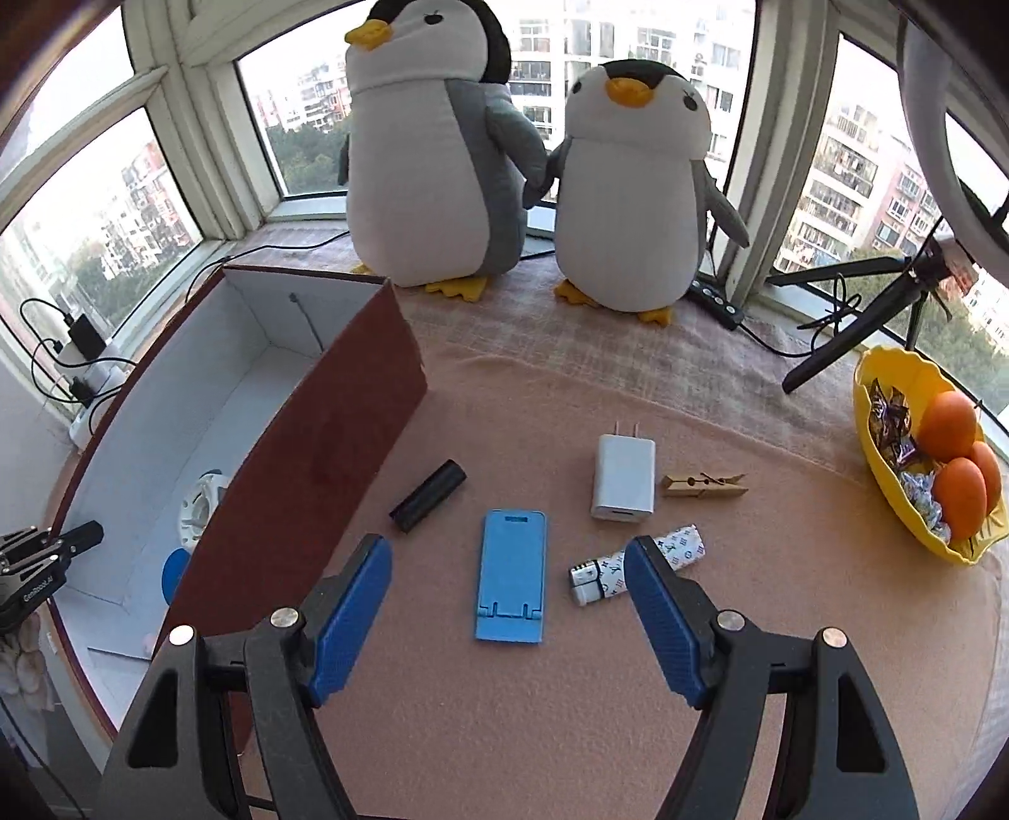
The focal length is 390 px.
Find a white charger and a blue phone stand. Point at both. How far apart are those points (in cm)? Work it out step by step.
White charger: pixel (623, 477), depth ≈ 21.8 cm
Blue phone stand: pixel (511, 570), depth ≈ 21.3 cm
Gap across the image ≈ 8.3 cm
Depth gap = 21.8 - 21.3 = 0.5 cm
Total distance = √(gap across the image² + depth gap²) = √(8.3² + 0.5²) = 8.3 cm
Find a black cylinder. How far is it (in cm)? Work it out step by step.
Location: (429, 496)
Edges: (395, 526), (460, 467)
Apparent size = √((460 - 395)² + (526 - 467)²) = 88 px
Physical size ≈ 5.3 cm
Distance = focal length × physical size / apparent size = 390 × 5.3 / 88 = 23.5 cm
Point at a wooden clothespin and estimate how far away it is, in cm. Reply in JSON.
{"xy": [703, 485], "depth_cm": 22.2}
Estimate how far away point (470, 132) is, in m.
0.226
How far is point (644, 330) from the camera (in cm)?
30.7
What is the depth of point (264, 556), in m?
0.163
